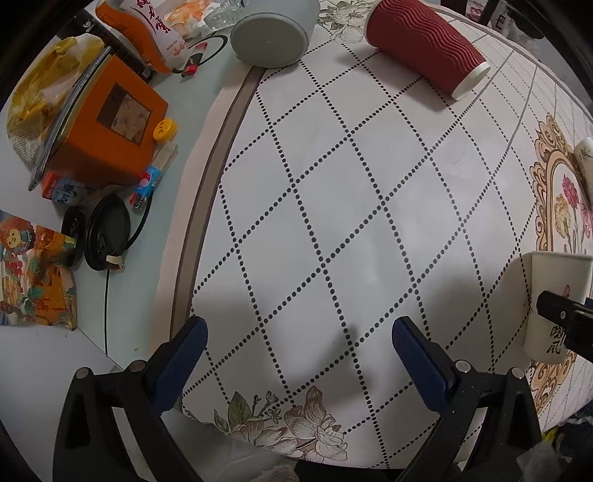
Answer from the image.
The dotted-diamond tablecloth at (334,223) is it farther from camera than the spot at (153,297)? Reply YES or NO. NO
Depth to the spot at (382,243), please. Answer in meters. about 0.153 m
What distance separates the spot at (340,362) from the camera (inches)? about 5.9 in
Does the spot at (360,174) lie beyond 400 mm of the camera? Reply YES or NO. NO
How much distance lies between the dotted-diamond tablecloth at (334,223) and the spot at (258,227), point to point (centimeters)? about 5.6 cm
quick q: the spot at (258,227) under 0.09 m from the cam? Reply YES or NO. NO
